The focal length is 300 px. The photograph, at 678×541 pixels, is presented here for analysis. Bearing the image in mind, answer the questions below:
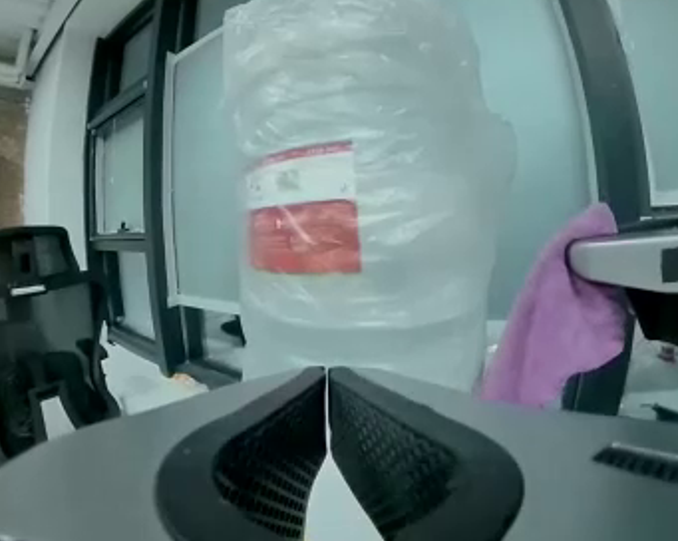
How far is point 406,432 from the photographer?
0.250 feet

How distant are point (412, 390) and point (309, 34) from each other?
227 millimetres

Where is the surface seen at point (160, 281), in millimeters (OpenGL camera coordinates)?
(-859, -73, -1318)

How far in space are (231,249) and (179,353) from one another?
0.679 m

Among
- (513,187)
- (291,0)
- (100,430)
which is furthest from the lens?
(513,187)

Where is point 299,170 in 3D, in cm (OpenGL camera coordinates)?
(-2.9, 7.4, -21.0)

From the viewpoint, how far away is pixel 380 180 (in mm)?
201

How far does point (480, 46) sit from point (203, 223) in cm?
122.2

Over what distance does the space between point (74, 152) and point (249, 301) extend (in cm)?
219.8

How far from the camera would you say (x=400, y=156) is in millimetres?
198

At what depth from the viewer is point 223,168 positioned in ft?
3.694

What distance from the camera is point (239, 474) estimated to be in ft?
0.225

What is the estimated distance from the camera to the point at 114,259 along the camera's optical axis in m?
1.736

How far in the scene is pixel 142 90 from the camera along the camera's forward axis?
117.2 cm

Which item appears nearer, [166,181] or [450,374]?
[450,374]

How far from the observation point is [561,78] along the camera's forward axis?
57.4 cm

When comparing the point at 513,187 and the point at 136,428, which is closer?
the point at 136,428

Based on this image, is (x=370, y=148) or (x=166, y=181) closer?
(x=370, y=148)

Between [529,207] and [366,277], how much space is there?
684mm

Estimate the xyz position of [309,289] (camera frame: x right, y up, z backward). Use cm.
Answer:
(-2.3, -1.5, -22.8)

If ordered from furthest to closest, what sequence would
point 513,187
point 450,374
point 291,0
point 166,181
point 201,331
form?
point 201,331
point 166,181
point 513,187
point 450,374
point 291,0

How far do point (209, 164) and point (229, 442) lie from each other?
130.7 cm

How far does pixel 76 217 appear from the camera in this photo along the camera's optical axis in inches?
61.14
